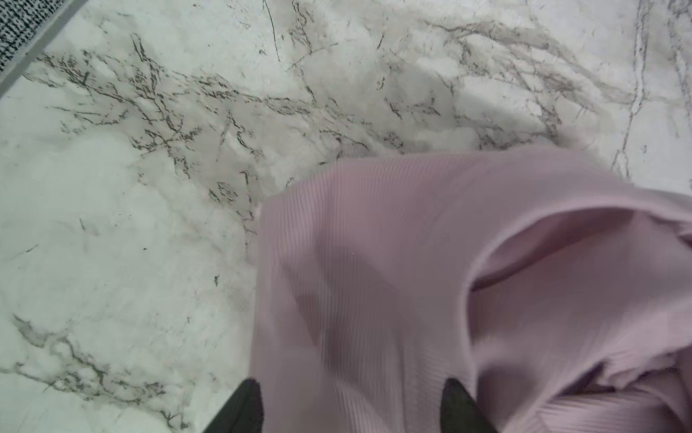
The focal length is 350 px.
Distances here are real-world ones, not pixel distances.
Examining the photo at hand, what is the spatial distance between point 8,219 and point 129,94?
8.8cm

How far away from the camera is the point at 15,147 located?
195 mm

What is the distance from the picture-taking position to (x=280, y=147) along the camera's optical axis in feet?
0.674

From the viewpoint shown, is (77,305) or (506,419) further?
(77,305)

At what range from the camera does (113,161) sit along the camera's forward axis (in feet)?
0.646

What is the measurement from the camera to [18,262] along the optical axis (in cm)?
18.2

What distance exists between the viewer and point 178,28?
0.719 feet

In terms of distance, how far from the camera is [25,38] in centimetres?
26.3

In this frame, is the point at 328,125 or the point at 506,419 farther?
the point at 328,125

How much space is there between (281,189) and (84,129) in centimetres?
11.8

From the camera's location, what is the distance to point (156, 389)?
173 millimetres

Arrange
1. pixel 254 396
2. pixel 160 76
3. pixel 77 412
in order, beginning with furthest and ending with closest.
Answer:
pixel 160 76 → pixel 77 412 → pixel 254 396

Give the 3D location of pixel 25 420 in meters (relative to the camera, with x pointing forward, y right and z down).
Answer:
(0.166, -0.148, 0.087)

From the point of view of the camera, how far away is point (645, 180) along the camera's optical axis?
0.217 metres

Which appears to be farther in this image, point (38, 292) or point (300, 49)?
point (300, 49)

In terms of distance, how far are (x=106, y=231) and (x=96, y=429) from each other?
3.46 inches

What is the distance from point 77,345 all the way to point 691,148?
374 mm

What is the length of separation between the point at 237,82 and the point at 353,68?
0.242ft

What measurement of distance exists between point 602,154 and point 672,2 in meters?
0.143

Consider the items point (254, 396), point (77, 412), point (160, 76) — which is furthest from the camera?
point (160, 76)

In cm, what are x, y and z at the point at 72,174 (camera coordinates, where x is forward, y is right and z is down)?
(19.4, -15.1, -2.2)

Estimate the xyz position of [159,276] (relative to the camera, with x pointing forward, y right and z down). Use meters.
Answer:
(0.185, -0.097, 0.029)

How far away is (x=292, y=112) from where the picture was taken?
21.1 centimetres
